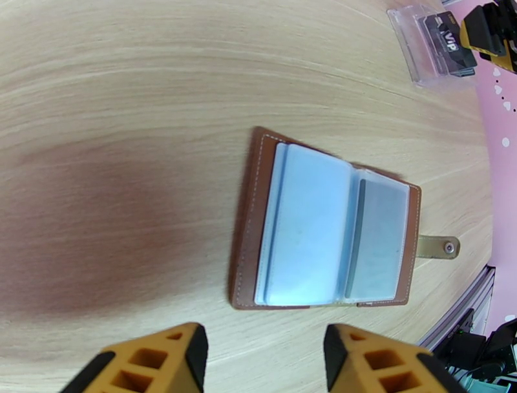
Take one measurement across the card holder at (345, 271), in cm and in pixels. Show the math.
Physical span ≈ 9.5 cm
Edge pixels: (314, 305), (340, 159)
Span in pixels = √((340 - 314)² + (305 - 159)²) = 148 px
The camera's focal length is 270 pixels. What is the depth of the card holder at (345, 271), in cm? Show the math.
Distance = focal length · physical span / span in pixels = 270 · 9.5 / 148 = 17.3 cm
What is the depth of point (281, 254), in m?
0.152
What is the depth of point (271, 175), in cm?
15.5
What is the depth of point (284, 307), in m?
0.160
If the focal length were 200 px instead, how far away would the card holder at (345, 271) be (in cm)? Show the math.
Distance = focal length · physical span / span in pixels = 200 · 9.5 / 148 = 12.8 cm
